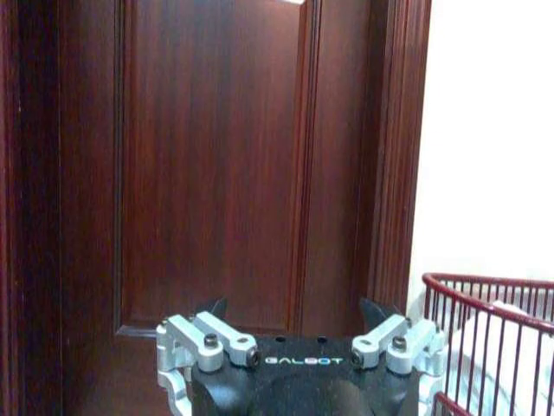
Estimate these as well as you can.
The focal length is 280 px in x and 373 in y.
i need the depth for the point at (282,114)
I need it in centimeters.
62.8 cm
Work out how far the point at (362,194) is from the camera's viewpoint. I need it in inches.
24.5 in
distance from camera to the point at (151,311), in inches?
25.1 in
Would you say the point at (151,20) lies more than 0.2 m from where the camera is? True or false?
true
